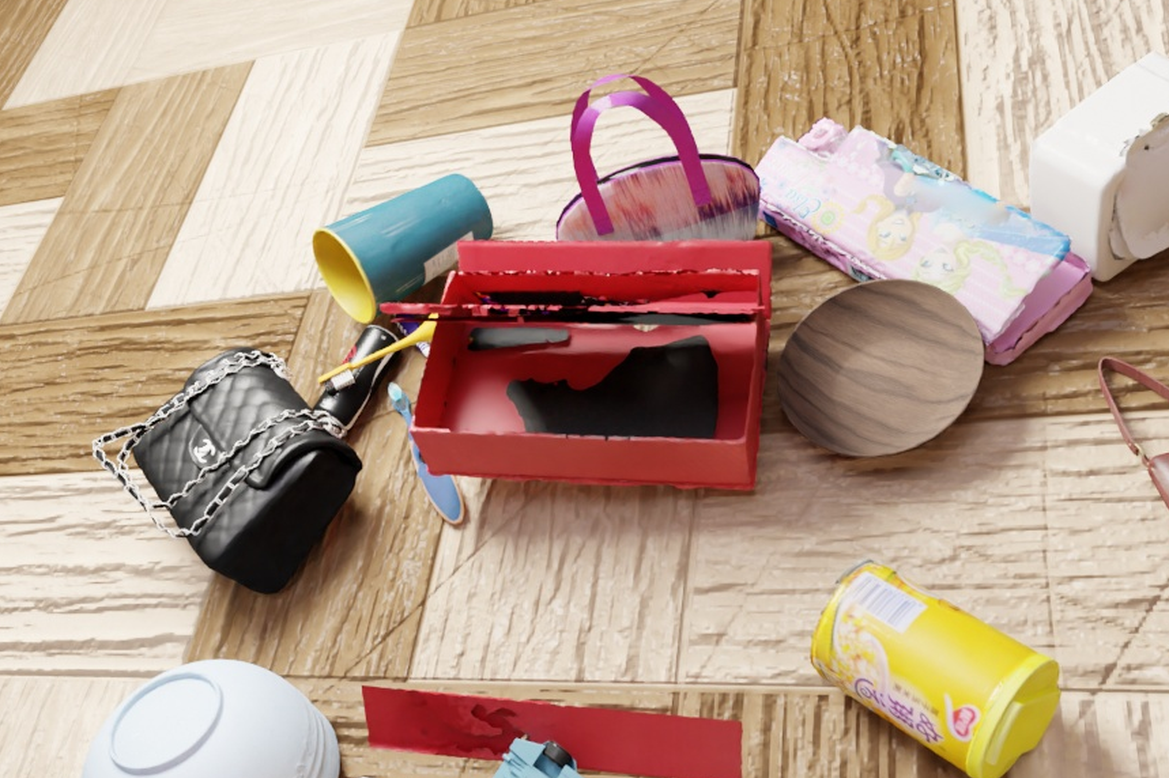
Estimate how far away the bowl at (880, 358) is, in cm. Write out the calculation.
Opposite edges: (776, 368), (983, 368)
Real size ~ 12.3 cm
Size in pixels = 983 - 776 = 207 px
Focal length ~ 1250 px
Distance from the camera = focal length * real size / size in pixels = 1250 * 12.3 / 207 = 74.3 cm
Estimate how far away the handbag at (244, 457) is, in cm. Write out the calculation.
Opposite edges: (122, 427), (278, 592)
Real size ~ 15.2 cm
Size in pixels = sqrt((278 - 122)**2 + (592 - 427)**2) = 227 px
Distance from the camera = focal length * real size / size in pixels = 1250 * 15.2 / 227 = 83.7 cm
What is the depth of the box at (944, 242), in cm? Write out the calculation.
Opposite edges: (773, 141), (1063, 321)
Real size ~ 21.8 cm
Size in pixels = sqrt((1063 - 773)**2 + (321 - 141)**2) = 341 px
Distance from the camera = focal length * real size / size in pixels = 1250 * 21.8 / 341 = 79.9 cm
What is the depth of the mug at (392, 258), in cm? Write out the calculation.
Opposite edges: (320, 276), (473, 213)
Real size ~ 12.4 cm
Size in pixels = sqrt((473 - 320)**2 + (276 - 213)**2) = 165 px
Distance from the camera = focal length * real size / size in pixels = 1250 * 12.4 / 165 = 93.9 cm
